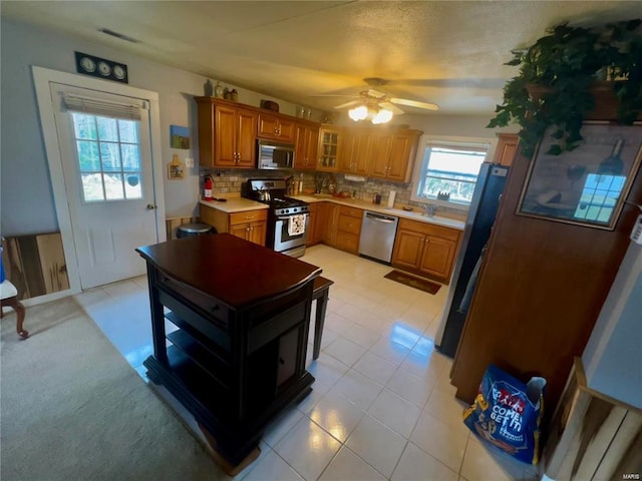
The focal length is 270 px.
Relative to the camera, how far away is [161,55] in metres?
2.67

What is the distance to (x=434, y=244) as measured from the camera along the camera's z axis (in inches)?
153

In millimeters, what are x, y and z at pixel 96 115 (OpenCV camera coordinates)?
(-2170, -1209, 2635)

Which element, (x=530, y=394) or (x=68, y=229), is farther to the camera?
(x=68, y=229)

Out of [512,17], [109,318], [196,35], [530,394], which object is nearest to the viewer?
[512,17]

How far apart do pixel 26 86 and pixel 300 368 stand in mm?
3154

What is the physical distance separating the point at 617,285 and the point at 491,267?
0.55 meters

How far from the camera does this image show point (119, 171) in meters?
2.90

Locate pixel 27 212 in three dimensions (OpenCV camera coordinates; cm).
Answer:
(-263, -25, 244)

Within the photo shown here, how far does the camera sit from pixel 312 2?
1418mm

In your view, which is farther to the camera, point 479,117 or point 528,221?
point 479,117

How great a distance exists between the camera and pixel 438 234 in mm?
3830

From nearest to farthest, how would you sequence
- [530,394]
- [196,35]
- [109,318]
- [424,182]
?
[530,394] → [196,35] → [109,318] → [424,182]

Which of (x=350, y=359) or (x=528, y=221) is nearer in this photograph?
(x=528, y=221)

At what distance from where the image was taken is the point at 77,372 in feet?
6.31

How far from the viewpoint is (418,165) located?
14.6 ft

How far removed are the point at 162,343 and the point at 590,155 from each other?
267cm

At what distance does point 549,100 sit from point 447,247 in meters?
2.61

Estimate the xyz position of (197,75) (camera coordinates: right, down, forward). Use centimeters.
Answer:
(-148, -197, 325)

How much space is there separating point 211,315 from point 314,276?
1.83 feet

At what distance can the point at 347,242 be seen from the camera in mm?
4781

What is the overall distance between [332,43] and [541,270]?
6.51 ft

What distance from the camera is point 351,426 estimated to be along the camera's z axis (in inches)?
67.8
